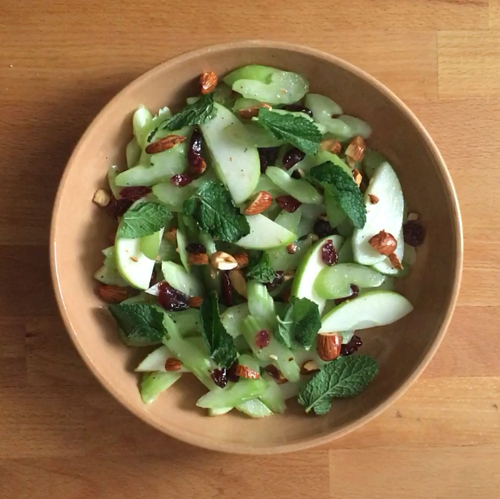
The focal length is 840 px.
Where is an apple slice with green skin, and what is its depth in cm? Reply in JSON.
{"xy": [379, 214], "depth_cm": 49.9}
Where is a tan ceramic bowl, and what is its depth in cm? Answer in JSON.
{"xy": [380, 341], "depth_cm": 52.0}
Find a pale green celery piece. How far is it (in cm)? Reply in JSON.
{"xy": [344, 279], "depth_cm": 49.9}
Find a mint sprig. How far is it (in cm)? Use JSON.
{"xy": [337, 382], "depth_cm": 50.0}
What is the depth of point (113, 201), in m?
0.499
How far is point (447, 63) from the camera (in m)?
0.518
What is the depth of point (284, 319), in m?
0.489
